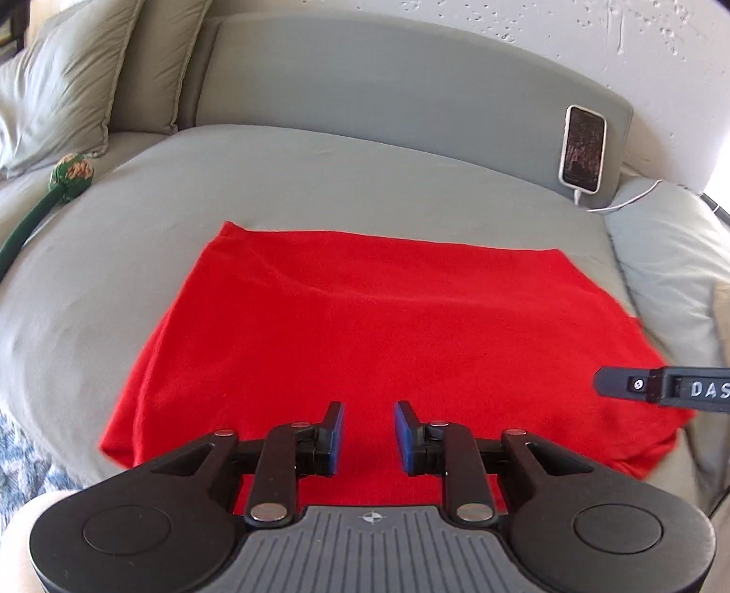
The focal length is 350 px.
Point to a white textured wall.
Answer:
(559, 35)

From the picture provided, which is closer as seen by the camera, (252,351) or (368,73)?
(252,351)

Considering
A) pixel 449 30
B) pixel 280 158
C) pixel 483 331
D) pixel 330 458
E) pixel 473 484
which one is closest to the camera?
pixel 473 484

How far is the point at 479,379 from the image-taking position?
0.210 meters

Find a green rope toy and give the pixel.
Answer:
(70,175)

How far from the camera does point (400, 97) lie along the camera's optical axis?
1.860ft

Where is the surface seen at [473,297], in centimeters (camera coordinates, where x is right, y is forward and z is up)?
(8.9, 27.9, 0.0)

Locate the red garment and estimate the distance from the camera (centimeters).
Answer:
[380, 334], 22.5 centimeters

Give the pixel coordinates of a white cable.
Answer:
(631, 201)

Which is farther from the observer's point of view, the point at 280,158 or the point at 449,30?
the point at 449,30

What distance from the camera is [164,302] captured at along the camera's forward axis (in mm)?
222

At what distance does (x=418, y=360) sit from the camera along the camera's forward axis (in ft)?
0.706

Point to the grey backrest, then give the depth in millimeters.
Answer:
(394,88), 563 millimeters

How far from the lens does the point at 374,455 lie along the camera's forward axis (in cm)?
15.8

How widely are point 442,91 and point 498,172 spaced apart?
18.5 centimetres

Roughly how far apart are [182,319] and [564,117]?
26.62 inches

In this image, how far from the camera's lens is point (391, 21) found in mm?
520

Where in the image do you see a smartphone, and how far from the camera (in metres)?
(584, 148), 0.513 metres

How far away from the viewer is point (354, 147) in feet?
1.671

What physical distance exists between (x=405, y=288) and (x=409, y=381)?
0.317 feet

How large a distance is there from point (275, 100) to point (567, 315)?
63.5cm

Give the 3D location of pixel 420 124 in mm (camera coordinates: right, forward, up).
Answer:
(97, 577, 314)

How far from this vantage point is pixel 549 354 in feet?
0.776
